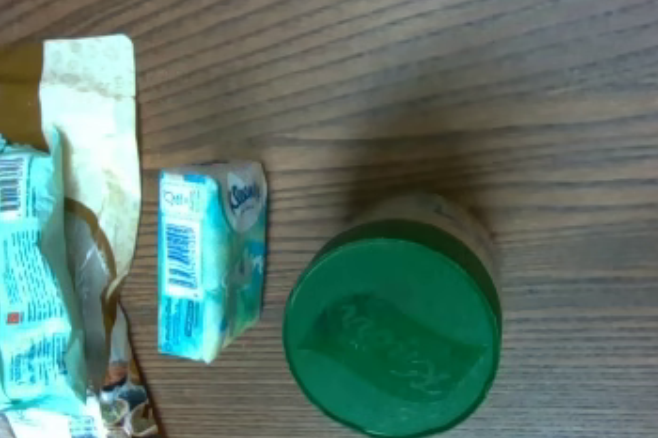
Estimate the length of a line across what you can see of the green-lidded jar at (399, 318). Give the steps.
Physical size ≈ 6.4 cm
Edge pixels: (284, 331), (499, 307)
Size in pixels = √((499 − 284)² + (331 − 307)²) = 216 px
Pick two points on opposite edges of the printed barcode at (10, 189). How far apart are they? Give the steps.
Physical size ≈ 2.4 cm
Edge pixels: (10, 156), (10, 211)
Size in pixels = 211 − 156 = 55 px
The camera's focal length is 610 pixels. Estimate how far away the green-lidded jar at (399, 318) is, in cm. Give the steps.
Distance = focal length × physical size / size in pixels = 610 × 6.4 / 216 = 18.1 cm
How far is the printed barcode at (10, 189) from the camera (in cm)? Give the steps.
Distance = focal length × physical size / size in pixels = 610 × 2.4 / 55 = 26.6 cm
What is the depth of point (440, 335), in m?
0.18
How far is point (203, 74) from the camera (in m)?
0.26
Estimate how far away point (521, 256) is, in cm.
24.6
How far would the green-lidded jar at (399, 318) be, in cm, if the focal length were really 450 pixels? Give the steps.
Distance = focal length × physical size / size in pixels = 450 × 6.4 / 216 = 13.3 cm
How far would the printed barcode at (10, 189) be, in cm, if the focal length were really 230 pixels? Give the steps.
Distance = focal length × physical size / size in pixels = 230 × 2.4 / 55 = 10.0 cm
